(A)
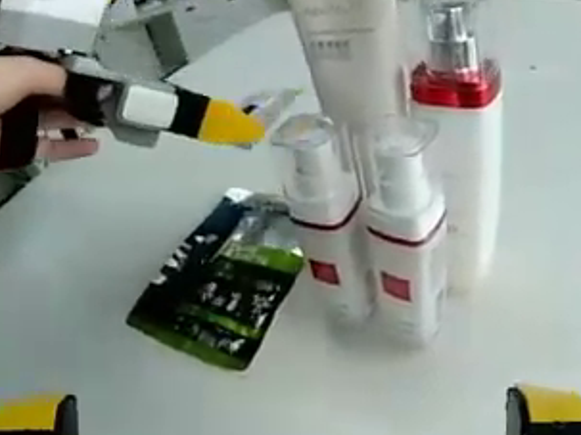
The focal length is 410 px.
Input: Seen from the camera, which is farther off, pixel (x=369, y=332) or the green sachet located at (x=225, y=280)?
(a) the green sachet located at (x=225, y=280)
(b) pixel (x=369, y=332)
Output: a
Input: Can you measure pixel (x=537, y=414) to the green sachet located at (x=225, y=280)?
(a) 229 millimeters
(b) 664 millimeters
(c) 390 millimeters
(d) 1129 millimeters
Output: a
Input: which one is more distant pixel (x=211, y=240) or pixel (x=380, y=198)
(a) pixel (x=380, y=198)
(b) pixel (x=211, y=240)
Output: b
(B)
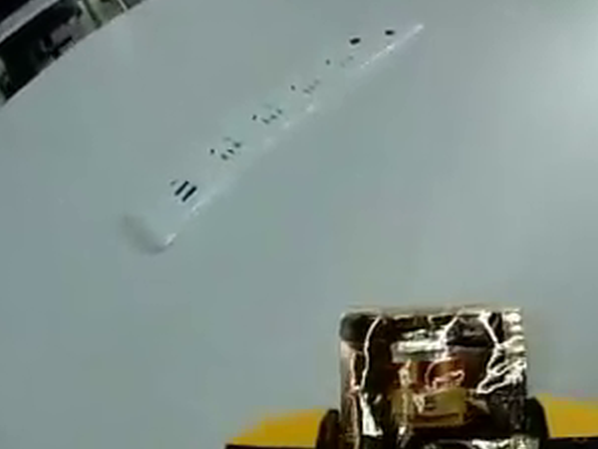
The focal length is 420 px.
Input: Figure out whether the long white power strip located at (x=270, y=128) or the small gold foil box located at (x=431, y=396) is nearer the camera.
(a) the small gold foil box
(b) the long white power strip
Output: a
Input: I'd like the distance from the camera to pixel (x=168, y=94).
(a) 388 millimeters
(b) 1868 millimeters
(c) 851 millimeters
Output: a
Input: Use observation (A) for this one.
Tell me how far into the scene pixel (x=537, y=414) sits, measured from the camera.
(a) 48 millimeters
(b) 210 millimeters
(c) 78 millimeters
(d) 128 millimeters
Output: c
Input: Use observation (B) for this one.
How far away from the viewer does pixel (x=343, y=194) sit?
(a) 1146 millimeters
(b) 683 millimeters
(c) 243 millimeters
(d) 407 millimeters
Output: c
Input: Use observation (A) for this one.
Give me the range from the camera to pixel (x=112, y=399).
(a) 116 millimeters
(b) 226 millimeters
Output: b
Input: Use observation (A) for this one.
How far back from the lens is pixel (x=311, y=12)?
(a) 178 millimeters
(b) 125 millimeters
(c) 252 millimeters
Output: a
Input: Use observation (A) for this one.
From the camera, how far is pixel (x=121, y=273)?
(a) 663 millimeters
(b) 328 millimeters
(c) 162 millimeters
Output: b
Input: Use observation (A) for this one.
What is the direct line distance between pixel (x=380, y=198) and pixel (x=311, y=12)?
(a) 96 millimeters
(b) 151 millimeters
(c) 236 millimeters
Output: a
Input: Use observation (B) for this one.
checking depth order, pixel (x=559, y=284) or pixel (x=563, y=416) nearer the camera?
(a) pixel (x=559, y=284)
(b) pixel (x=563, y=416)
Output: b
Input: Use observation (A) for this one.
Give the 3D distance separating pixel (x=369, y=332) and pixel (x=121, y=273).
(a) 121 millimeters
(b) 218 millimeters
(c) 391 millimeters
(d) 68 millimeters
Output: b
